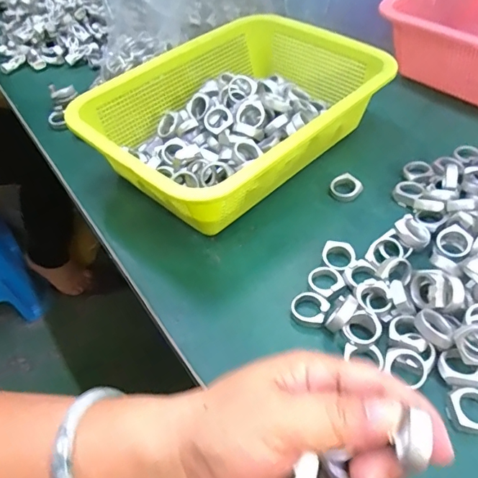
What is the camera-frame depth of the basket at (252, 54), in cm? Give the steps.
Edges: (148, 196), (355, 39)
Actual span across the view ≈ 24.5 cm
Span in the image = √((355 − 148)² + (196 − 39)²) = 260 px
Focal length ≈ 470 px
Distance from the camera = focal length × actual span ÷ span in the image = 470 × 24.5 ÷ 260 = 44.3 cm
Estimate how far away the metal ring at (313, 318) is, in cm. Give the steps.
Edges: (290, 308), (329, 308)
Actual span across the view ≈ 2.8 cm
Span in the image = 329 − 290 = 39 px
Distance from the camera = focal length × actual span ÷ span in the image = 470 × 2.8 ÷ 39 = 33.7 cm
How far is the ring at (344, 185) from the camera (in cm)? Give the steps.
Edges: (333, 179), (357, 197)
Actual span across the view ≈ 2.7 cm
Span in the image = √((357 − 333)² + (197 − 179)²) = 30 px
Distance from the camera = focal length × actual span ÷ span in the image = 470 × 2.7 ÷ 30 = 42.3 cm
